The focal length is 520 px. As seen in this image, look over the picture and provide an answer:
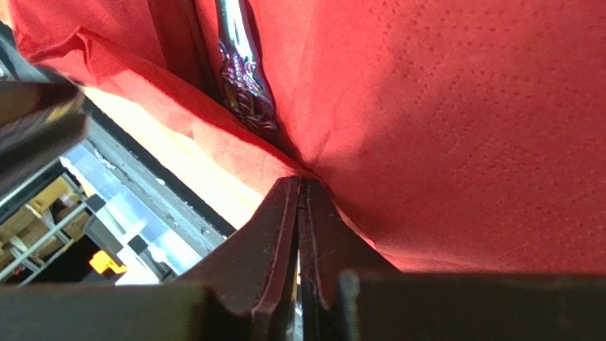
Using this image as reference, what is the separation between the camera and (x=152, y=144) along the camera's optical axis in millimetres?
285

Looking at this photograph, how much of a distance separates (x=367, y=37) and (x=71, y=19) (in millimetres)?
121

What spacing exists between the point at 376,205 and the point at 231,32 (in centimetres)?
5.0

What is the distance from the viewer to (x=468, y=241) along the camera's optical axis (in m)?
0.10

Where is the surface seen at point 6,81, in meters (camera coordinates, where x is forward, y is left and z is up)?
(0.170, 0.098, 0.030)

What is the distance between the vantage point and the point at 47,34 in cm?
17.6

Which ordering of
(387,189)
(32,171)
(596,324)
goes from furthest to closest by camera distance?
(32,171), (387,189), (596,324)

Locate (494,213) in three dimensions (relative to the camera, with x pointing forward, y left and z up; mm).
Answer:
(92, -33, -7)

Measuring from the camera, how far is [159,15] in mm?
128

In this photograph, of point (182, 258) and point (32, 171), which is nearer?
point (32, 171)

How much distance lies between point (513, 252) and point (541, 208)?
0.02 m

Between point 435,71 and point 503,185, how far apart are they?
0.02m

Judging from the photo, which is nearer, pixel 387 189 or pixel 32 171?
pixel 387 189

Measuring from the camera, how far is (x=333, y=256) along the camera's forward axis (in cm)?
9.0

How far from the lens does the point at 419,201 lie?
0.11 m

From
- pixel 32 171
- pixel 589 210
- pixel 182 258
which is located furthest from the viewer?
pixel 182 258

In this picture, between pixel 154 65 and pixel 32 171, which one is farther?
pixel 32 171

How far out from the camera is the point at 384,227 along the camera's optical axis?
12.6cm

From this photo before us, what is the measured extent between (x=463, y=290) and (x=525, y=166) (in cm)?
5.1

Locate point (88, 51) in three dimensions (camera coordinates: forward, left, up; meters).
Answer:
(0.155, 0.065, 0.036)

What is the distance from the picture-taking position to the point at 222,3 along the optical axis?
0.11 meters

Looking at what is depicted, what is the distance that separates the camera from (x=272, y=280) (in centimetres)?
8.0
